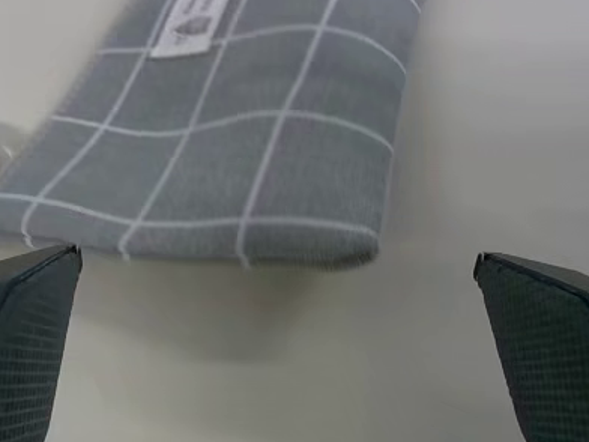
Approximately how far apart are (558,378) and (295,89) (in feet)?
0.386

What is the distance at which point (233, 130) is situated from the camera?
6.72 inches

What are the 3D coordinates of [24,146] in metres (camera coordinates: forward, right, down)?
(0.185, -0.088, -0.024)

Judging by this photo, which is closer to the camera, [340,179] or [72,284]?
[72,284]

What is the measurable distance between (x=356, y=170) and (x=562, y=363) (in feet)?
0.272

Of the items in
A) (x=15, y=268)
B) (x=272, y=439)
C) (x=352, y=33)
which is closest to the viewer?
(x=15, y=268)

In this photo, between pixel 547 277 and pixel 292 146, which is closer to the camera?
pixel 547 277

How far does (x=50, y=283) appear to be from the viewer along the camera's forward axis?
0.084m

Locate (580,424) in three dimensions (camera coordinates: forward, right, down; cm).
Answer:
(7.6, 3.5, 2.5)

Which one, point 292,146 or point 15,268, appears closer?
point 15,268

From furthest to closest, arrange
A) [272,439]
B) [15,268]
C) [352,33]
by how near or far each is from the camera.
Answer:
1. [352,33]
2. [272,439]
3. [15,268]

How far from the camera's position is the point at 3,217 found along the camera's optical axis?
0.160m

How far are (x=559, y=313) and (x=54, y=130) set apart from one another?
0.538 feet

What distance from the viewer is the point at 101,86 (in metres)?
0.204

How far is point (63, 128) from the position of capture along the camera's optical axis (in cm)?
19.0

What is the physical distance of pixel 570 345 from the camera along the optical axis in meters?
0.078

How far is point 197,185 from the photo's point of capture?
0.158m

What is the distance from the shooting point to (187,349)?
0.500ft

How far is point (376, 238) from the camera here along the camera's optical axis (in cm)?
14.2

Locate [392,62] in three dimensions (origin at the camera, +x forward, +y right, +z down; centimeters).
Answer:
(19.4, 3.1, -5.1)

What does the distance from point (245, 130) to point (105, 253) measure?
0.175 feet

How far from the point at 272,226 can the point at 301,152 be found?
2.6 cm

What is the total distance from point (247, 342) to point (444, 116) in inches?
4.09
